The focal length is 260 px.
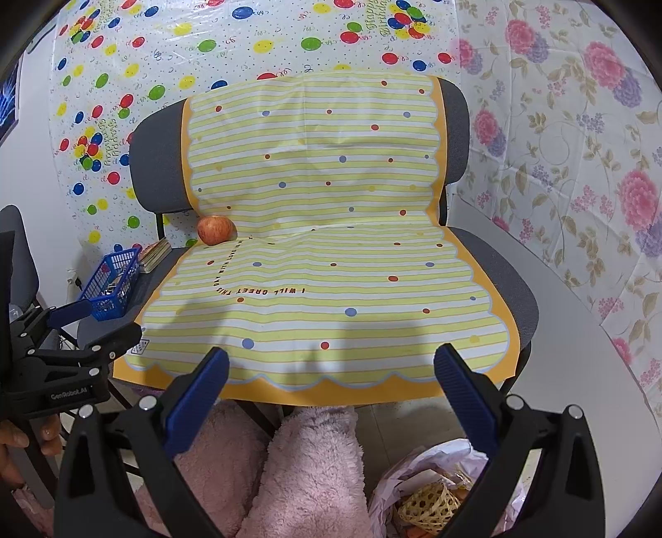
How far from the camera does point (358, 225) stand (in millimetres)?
539

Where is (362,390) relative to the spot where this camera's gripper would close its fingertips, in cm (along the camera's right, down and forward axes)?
(3.5, 8.8, 13.7)

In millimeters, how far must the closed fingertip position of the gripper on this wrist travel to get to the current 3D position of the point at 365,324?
185

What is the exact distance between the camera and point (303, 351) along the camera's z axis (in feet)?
0.940

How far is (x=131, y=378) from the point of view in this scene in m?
0.257

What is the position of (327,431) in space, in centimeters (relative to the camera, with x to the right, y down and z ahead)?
(-0.3, 20.7, 30.4)

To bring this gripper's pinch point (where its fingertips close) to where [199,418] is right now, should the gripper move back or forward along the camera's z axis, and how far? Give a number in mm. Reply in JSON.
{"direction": "back", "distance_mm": 55}

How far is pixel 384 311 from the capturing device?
326 millimetres

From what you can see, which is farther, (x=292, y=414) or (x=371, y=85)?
(x=371, y=85)

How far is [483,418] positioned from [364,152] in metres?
0.511

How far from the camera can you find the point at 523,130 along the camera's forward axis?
1.370 ft

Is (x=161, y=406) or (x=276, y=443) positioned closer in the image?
(x=161, y=406)

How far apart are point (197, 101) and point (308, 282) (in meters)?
0.491

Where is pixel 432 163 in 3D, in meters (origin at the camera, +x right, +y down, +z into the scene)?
(0.219, -0.248, 0.474)

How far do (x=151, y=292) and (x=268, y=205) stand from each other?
0.995ft

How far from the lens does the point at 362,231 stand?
516 millimetres

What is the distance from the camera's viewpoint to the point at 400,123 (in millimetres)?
439

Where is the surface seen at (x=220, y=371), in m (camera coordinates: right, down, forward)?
(-0.048, 0.040, 0.099)

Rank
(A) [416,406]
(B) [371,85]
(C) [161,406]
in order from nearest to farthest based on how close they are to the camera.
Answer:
(C) [161,406] → (B) [371,85] → (A) [416,406]

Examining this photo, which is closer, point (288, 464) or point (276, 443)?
point (288, 464)

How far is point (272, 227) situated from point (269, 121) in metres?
0.236

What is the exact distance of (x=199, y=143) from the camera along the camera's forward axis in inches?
17.54

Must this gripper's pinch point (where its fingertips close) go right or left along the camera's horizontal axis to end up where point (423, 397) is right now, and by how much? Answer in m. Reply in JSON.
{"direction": "right", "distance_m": 0.106}

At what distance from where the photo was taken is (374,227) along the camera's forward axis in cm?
53.4

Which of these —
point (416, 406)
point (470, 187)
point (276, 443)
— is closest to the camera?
point (276, 443)

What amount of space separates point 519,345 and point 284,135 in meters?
0.538

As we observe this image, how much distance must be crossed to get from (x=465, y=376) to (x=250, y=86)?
0.586 metres
